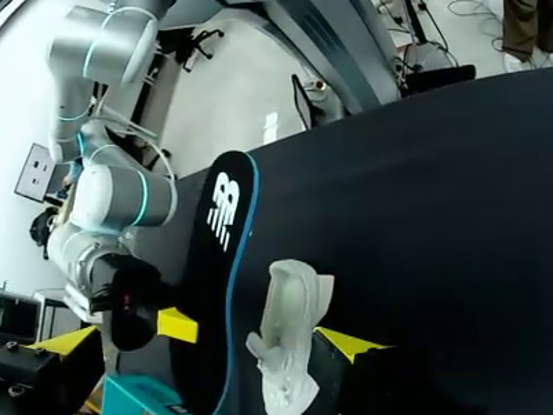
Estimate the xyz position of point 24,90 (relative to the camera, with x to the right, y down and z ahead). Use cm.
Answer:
(-272.0, -142.1, 216.3)

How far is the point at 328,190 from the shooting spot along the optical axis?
22.94 inches

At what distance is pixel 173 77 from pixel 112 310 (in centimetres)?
370.4

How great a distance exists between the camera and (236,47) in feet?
8.483

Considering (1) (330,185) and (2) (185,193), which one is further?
(2) (185,193)

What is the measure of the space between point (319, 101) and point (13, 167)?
2931 millimetres

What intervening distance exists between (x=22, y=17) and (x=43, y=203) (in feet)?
8.684

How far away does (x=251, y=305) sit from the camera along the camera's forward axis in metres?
0.594

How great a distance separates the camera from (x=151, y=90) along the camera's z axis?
366.5 centimetres

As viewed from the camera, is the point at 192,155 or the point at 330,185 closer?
the point at 330,185

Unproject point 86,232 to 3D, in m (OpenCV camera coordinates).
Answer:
(-0.295, 0.037, 0.384)

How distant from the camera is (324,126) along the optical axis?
644 mm

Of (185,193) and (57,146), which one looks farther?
(185,193)

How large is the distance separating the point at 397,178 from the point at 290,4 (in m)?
0.478

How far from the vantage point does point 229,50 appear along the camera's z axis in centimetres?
264.7

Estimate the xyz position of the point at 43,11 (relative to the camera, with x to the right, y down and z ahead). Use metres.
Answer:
(-2.880, -2.790, 2.301)

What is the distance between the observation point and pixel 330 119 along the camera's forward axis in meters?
1.206

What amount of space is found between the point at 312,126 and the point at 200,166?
1.354 meters

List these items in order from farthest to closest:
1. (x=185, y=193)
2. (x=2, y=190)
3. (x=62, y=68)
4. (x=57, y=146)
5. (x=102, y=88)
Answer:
(x=102, y=88), (x=2, y=190), (x=185, y=193), (x=57, y=146), (x=62, y=68)

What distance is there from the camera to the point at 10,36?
195.4 cm

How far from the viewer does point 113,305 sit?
0.845 ft

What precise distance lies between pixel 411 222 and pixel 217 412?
0.554 meters

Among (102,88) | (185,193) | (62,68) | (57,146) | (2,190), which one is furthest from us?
(102,88)
